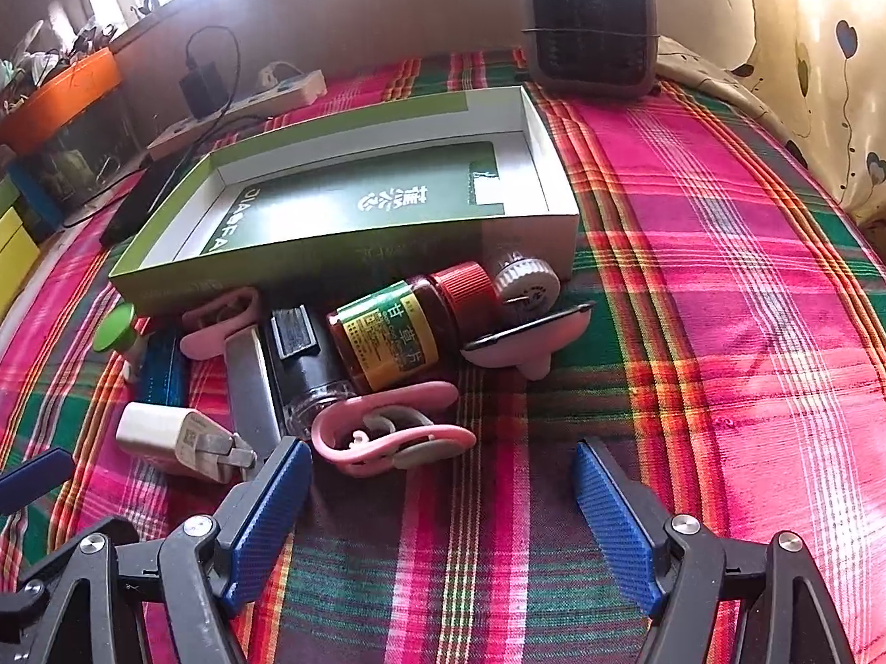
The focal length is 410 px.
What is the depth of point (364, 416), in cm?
12.8
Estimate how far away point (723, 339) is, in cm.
13.5
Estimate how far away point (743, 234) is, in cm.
16.9
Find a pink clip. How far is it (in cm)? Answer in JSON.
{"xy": [423, 443], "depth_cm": 11.7}
